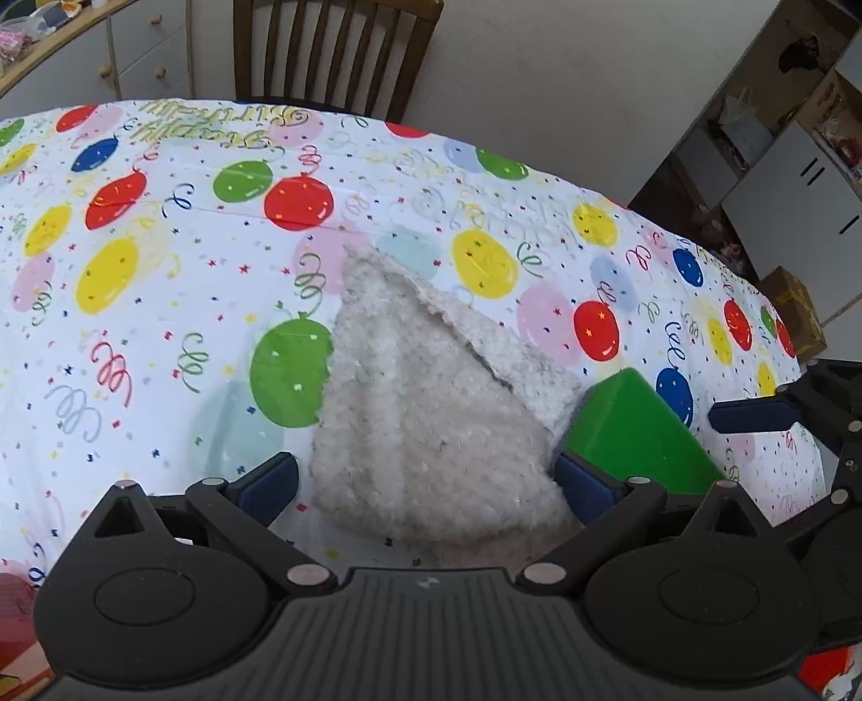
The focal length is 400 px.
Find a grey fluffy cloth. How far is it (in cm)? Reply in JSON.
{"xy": [426, 399], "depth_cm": 15.2}
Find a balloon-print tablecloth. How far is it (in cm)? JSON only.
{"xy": [161, 334], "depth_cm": 15.6}
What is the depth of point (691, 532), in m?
0.061
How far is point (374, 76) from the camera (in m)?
0.685
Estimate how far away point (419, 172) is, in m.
0.244
